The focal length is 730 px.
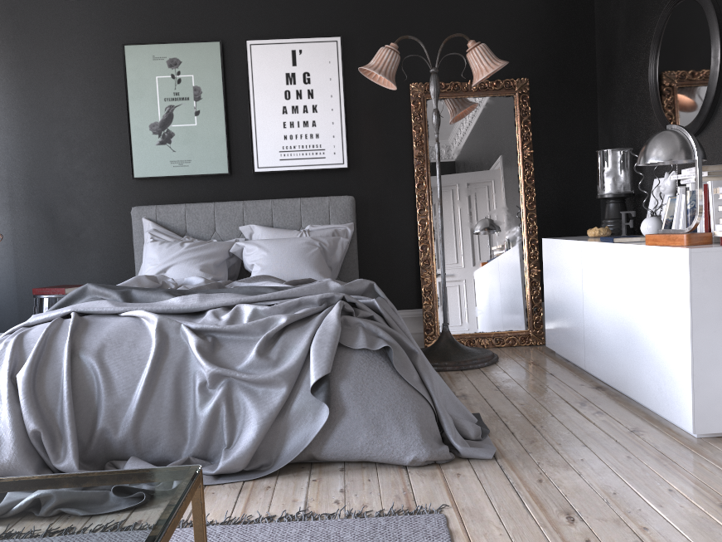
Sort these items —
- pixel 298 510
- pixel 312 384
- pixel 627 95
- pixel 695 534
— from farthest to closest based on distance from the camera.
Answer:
pixel 627 95 > pixel 312 384 > pixel 298 510 > pixel 695 534

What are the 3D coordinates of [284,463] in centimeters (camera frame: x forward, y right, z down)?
(319, -33, 83)

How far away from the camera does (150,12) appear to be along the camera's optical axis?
596 cm

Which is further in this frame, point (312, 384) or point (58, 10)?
point (58, 10)

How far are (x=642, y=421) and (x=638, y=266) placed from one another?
0.79 meters

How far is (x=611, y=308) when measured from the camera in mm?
4222

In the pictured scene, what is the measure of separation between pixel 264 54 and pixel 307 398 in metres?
3.59

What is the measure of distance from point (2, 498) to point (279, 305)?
84.3 inches

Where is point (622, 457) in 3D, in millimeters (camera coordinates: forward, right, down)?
(3161, 1137, 809)

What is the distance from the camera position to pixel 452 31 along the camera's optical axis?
237 inches

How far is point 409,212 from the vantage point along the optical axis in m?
6.12

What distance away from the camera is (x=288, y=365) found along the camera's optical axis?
3291 mm

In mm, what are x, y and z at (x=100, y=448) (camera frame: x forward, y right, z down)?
(3263, -1146, 781)

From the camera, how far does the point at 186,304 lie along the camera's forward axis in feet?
12.6

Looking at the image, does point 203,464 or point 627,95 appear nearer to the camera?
point 203,464

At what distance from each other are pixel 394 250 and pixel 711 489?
3.68 m

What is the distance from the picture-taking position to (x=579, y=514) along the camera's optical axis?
2.60 meters

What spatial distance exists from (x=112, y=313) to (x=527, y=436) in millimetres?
2141

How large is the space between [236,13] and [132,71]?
0.96 metres

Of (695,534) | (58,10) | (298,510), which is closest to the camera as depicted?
(695,534)

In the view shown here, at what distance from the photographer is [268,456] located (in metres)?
3.26

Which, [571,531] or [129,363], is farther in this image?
[129,363]

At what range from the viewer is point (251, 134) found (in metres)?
5.99
